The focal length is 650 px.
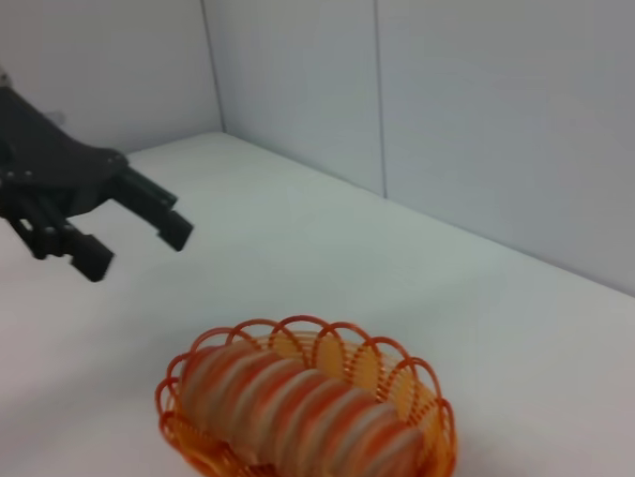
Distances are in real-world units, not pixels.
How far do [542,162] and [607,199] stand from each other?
6.2 cm

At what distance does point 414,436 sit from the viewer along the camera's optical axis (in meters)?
0.33

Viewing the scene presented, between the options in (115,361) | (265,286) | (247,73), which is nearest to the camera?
(115,361)

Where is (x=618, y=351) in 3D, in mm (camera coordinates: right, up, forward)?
(206, -77, 446)

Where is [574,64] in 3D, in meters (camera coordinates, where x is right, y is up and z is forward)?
(0.187, 0.126, 0.475)

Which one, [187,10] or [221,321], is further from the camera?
[187,10]

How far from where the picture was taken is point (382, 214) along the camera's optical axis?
683 millimetres

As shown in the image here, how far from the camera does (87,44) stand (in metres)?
0.89

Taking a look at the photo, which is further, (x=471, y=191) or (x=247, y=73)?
(x=247, y=73)

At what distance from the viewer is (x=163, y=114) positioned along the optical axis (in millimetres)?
983

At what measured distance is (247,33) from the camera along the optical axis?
0.86 m

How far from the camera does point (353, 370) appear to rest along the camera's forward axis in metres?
0.41

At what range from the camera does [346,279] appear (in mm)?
570

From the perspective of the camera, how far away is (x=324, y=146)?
2.607ft

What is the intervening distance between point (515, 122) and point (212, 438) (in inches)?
13.83

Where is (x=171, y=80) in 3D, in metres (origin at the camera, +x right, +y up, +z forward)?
(-0.216, 0.234, 0.972)

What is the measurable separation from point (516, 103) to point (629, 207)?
0.396 ft

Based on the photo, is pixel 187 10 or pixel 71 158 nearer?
pixel 71 158

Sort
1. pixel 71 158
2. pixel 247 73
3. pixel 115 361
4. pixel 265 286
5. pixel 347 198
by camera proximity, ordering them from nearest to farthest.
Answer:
pixel 71 158 < pixel 115 361 < pixel 265 286 < pixel 347 198 < pixel 247 73

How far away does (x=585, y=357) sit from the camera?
444 mm

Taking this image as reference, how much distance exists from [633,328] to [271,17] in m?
0.55

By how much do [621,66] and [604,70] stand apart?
1.3 centimetres

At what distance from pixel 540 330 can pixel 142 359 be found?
0.30 m
